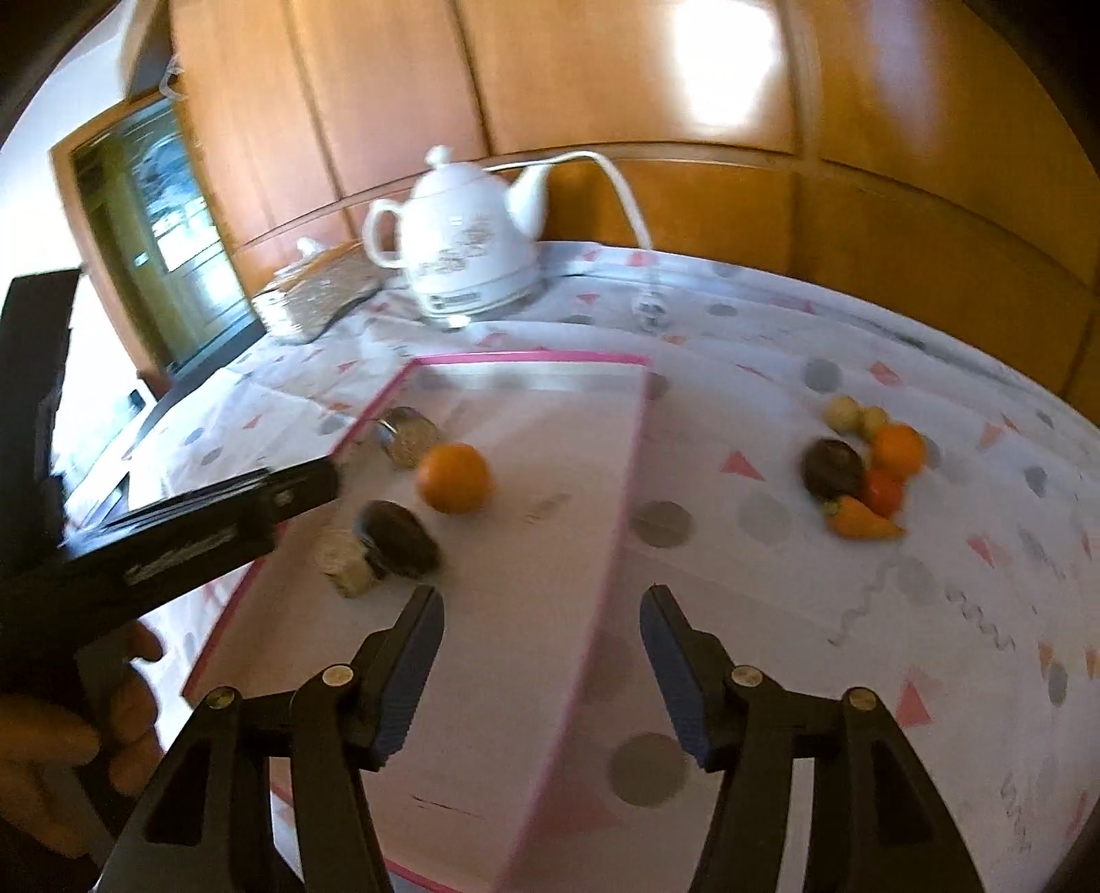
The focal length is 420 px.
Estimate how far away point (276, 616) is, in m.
0.20
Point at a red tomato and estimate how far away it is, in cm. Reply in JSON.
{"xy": [884, 494], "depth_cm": 17.9}
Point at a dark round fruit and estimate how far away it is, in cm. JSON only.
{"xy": [830, 463], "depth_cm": 19.7}
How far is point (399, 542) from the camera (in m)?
0.19
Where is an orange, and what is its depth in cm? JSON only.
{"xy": [452, 472], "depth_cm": 21.4}
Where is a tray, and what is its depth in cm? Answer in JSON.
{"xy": [555, 423], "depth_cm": 27.5}
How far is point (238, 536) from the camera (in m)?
0.09
